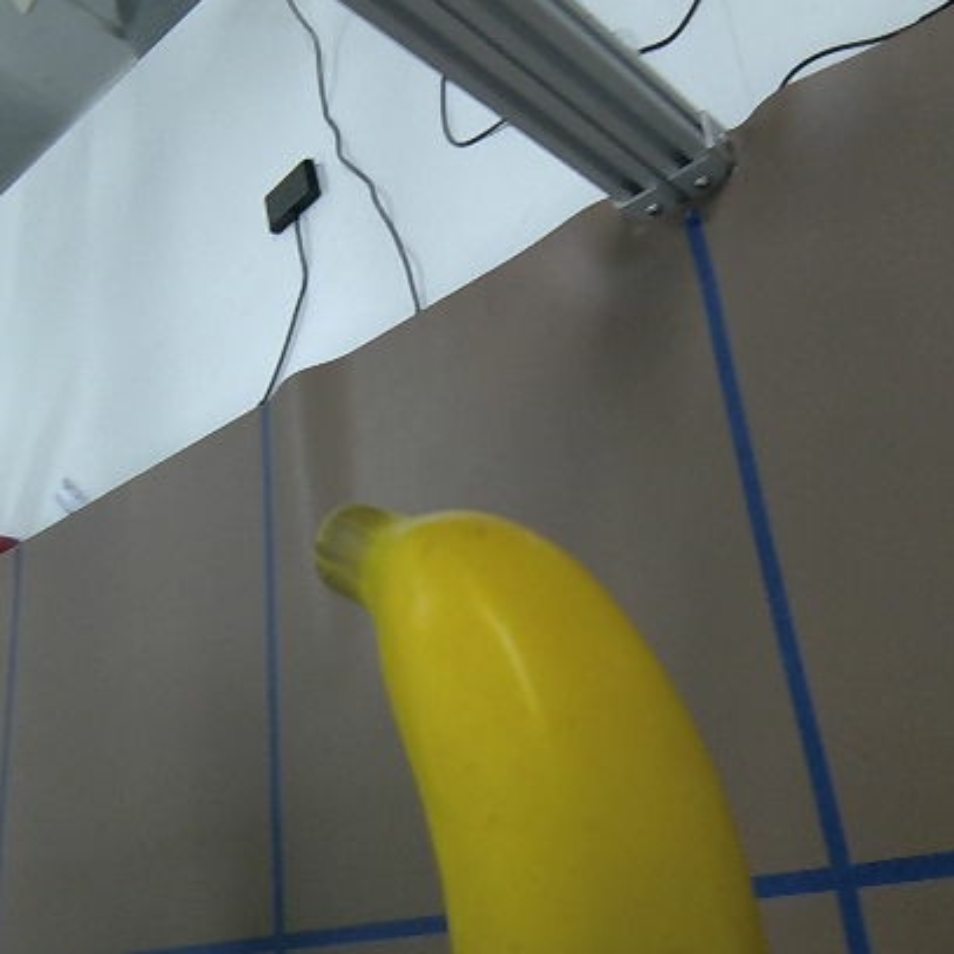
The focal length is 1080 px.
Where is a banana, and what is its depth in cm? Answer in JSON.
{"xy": [584, 837], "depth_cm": 13.5}
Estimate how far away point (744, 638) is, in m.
0.54
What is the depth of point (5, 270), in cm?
154.0
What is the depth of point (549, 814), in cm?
13.7
